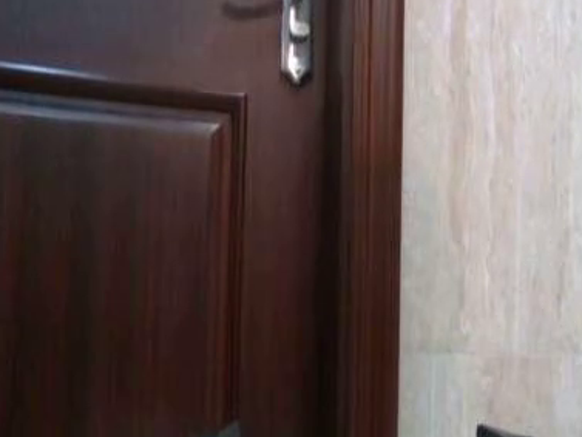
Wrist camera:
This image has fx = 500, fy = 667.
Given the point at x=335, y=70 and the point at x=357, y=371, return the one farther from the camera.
the point at x=335, y=70
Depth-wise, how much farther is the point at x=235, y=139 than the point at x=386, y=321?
4.6 inches
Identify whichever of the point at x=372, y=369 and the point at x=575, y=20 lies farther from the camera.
the point at x=575, y=20
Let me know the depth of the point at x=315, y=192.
28.9 inches
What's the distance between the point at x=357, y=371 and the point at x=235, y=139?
11.8 inches
